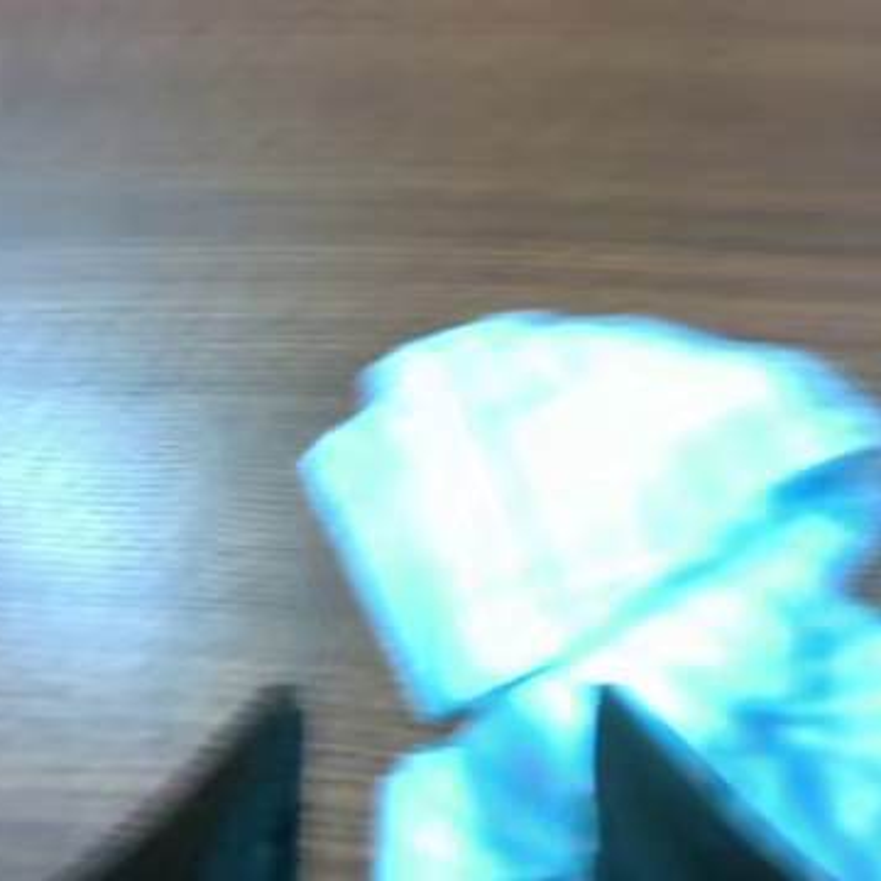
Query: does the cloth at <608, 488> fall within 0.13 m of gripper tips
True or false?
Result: True
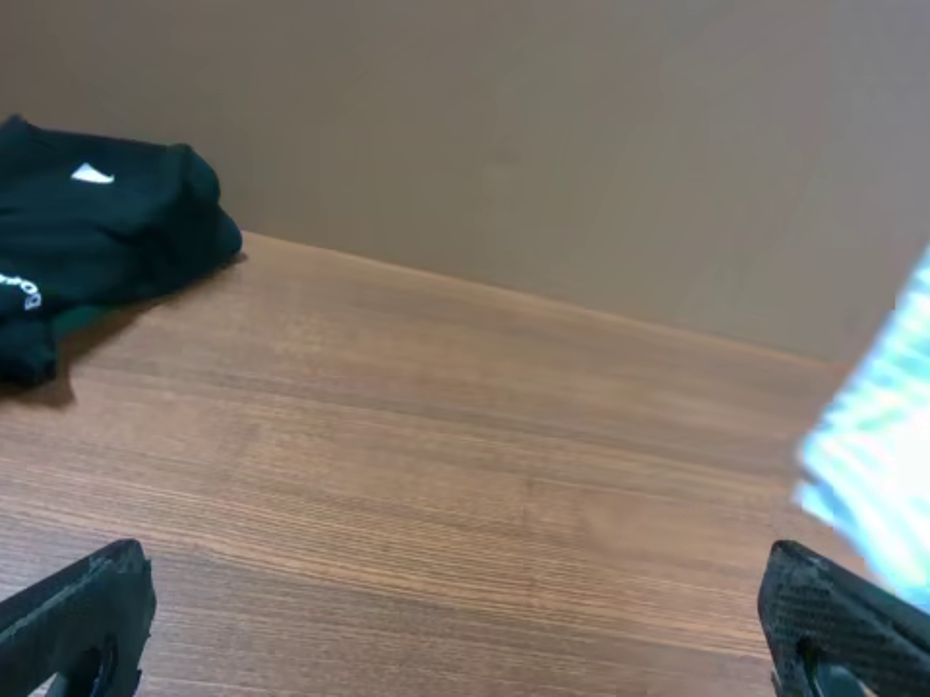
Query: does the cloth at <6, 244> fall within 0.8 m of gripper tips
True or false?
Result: True
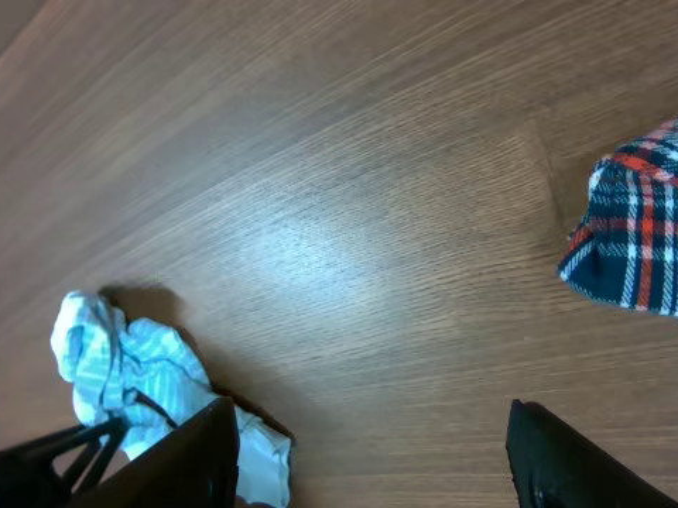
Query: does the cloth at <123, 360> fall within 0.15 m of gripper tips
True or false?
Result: False
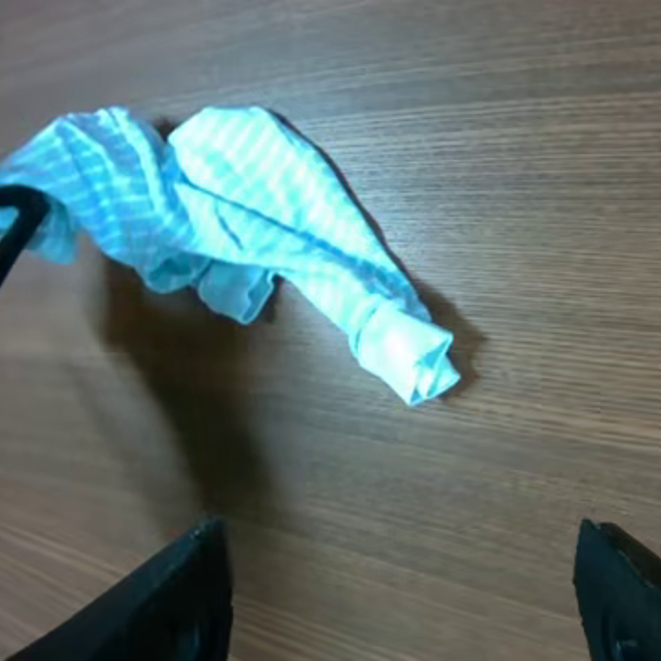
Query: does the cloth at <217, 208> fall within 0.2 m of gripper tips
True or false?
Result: False
